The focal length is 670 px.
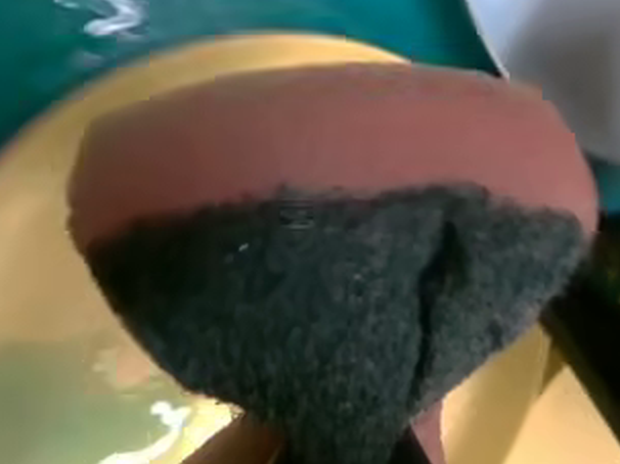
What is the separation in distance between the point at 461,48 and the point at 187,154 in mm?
156

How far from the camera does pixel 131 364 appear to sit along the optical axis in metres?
0.186

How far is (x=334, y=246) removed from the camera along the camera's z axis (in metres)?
0.063

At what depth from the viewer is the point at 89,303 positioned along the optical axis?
177 mm

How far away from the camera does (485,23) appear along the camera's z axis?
7.48 inches

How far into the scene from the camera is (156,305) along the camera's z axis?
0.065 meters

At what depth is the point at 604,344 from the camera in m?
0.186

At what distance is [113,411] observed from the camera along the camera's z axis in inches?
7.35

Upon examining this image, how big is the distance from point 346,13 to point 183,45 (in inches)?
1.85

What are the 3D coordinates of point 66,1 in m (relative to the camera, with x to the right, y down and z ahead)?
(-0.058, -0.055, 0.159)

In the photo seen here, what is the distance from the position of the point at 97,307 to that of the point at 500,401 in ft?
0.466

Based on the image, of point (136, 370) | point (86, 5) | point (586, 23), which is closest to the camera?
point (86, 5)

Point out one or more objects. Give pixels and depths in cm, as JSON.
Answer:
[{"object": "sponge", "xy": [336, 227], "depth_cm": 6.3}]

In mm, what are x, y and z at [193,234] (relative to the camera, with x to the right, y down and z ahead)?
(-11, 0, 63)

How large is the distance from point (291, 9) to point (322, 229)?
0.431 ft

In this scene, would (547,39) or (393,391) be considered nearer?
(393,391)

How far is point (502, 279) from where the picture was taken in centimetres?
6.8

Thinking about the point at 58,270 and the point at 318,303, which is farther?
the point at 58,270
